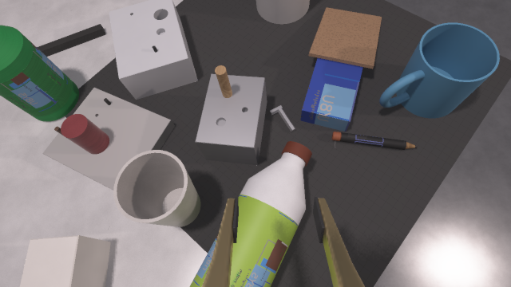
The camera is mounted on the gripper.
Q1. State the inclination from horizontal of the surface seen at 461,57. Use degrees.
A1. 89°.

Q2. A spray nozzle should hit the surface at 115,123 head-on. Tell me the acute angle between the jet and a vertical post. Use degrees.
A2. 0°.

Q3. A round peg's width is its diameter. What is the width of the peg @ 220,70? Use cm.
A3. 1.1 cm.

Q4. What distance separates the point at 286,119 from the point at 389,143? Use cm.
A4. 12.2 cm.

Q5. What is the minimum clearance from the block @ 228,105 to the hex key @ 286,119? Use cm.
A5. 0.5 cm.

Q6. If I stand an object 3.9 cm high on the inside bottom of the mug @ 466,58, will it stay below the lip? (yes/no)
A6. Yes.

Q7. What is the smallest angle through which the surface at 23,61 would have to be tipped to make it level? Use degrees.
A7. 90°.

